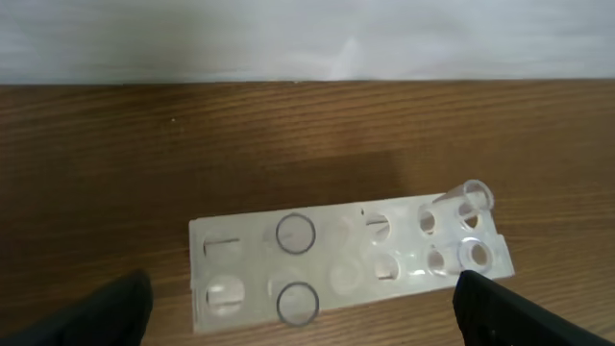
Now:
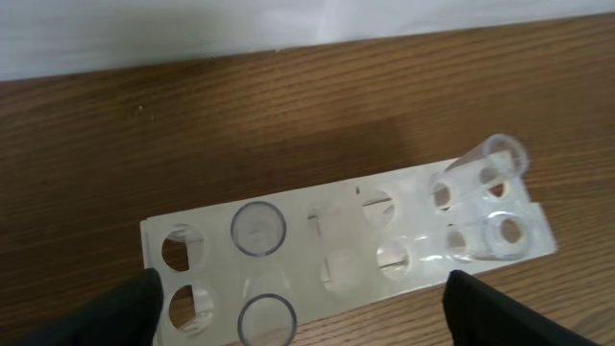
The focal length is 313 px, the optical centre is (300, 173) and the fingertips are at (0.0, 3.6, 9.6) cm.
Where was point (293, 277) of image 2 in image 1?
[310, 276]
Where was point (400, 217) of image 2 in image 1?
[394, 237]
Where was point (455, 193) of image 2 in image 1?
[439, 221]
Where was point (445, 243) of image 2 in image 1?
[428, 261]
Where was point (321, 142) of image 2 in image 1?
[327, 166]
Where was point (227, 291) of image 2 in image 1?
[256, 283]
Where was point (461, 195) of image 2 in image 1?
[443, 223]
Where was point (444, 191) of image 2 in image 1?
[430, 219]
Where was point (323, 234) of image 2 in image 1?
[332, 245]
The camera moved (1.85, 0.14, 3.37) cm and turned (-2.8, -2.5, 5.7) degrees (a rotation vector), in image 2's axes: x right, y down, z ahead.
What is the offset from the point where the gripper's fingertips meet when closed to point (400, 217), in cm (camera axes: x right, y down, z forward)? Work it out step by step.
In image 1: (394, 237)
Lens distortion: small
Without the rotation = (394, 237) rotated by (2.8, 2.5, -5.7) degrees = (413, 212)
Shift in x = 413 - 400 = 13 px
Pixels from centre = 413 - 300 = 113 px
Depth = (focal length × move right - pixels from centre × move ahead) / shift = (313 × 1.85 - 113 × 3.37) / 13 = (579.05 - 380.81) / 13 = 198.24 / 13 = 15.2 cm
Right of the camera = (x - centre x) × depth / focal length = (400 - 300) × 15.2 / 313 = 4.9 cm
Down from the camera = (y - centre y) × depth / focal length = (217 - 173) × 15.2 / 313 = 2.1 cm
Offset = (right, down, depth) - fingertips = (4.9, 2.1, 15.2) - (0.0, 3.6, 9.6) = (4.9, -1.5, 5.6) cm
Between the fingers? no
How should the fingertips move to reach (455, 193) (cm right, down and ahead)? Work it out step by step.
In image 1: (439, 221)
Lens distortion: small
Without the rotation = (439, 221) rotated by (2.8, 2.5, -5.7) degrees = (458, 191)
Shift in x = 458 - 455 = 3 px, too small to triangulate
Depth ≈ 15.0 cm
Right of the camera = (x - centre x) × depth / focal length = (455 - 300) × 15.0 / 313 = 7.4 cm
Down from the camera = (y - centre y) × depth / focal length = (193 - 173) × 15.0 / 313 = 1.0 cm
Offset = (right, down, depth) - fingertips = (7.4, 1.0, 15.0) - (0.0, 3.6, 9.6) = (7.4, -2.6, 5.4) cm
Between the fingers? no
